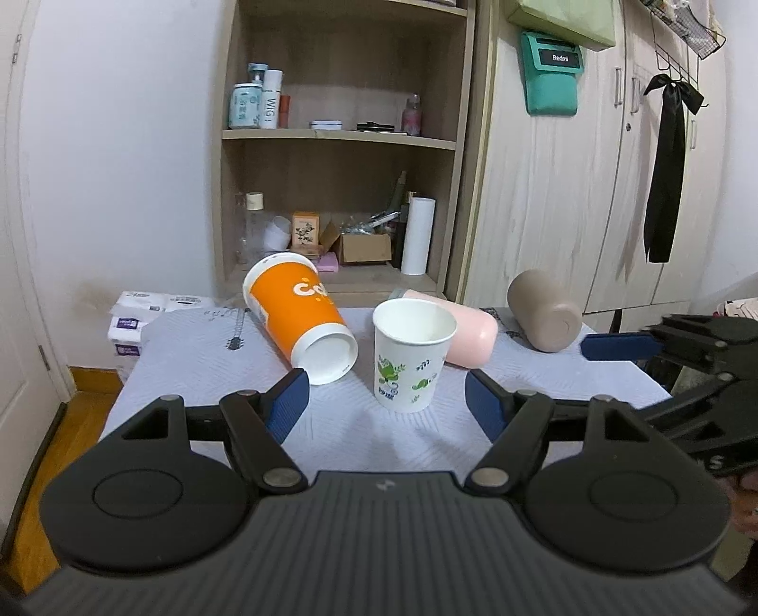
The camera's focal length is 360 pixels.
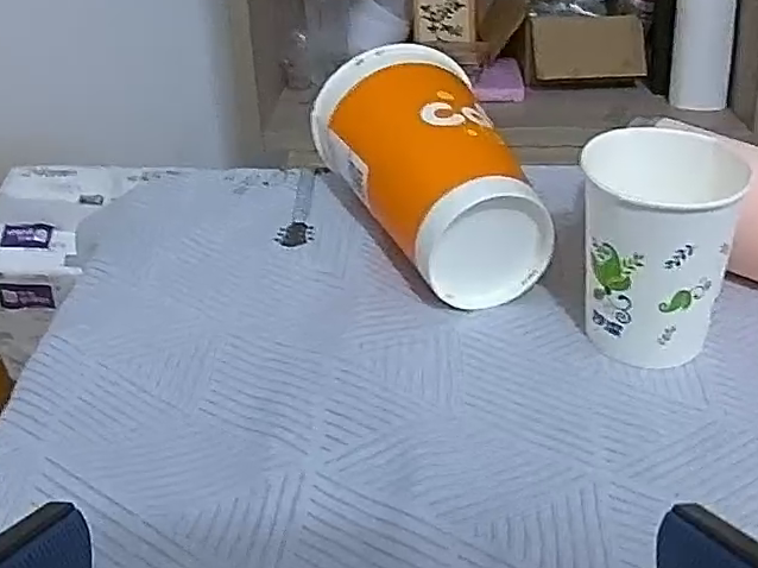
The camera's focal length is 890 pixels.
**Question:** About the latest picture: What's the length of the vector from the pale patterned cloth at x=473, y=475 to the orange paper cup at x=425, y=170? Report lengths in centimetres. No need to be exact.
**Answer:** Approx. 14 cm

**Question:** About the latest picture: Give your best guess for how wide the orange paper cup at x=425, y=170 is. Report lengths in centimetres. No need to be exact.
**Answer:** Approx. 7 cm

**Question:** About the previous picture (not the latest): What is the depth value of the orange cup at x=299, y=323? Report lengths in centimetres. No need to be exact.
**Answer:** Approx. 30 cm

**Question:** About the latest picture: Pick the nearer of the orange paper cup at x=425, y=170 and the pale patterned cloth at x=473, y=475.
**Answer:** The pale patterned cloth

